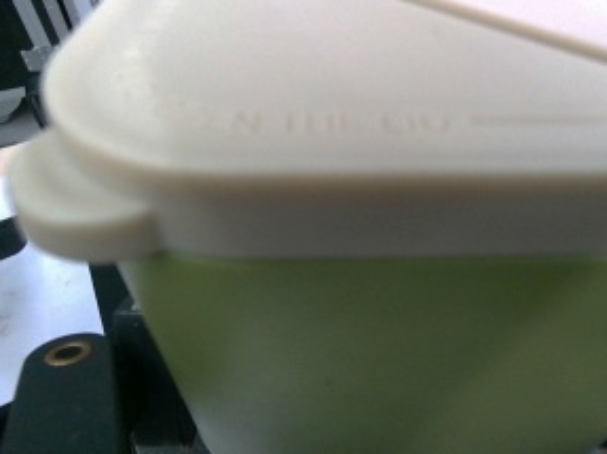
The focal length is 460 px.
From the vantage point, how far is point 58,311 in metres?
0.344

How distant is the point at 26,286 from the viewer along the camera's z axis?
360mm

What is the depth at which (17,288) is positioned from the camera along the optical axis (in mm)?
360

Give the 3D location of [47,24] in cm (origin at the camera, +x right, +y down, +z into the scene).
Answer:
(-79.0, -62.9, 147.1)

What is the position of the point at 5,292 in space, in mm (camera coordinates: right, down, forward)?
(-223, 49, 357)

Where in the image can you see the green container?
(434,360)

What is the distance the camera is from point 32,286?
0.360m

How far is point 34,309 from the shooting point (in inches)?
13.62

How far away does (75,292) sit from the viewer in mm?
354

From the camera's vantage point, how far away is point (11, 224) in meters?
0.289

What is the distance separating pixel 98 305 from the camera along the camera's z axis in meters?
0.340
